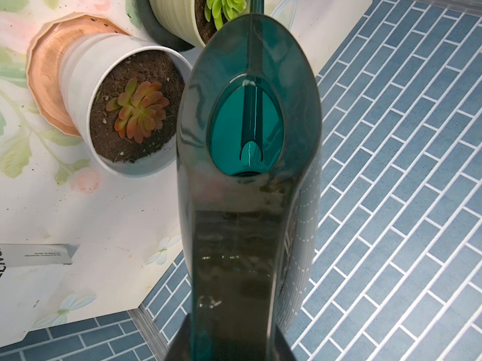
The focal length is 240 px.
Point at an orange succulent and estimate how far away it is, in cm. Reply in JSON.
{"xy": [142, 101], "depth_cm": 24.7}
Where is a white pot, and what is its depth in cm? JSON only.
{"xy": [96, 52], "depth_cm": 21.2}
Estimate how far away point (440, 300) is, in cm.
50.8
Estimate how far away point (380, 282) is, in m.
0.553
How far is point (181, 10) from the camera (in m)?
0.250
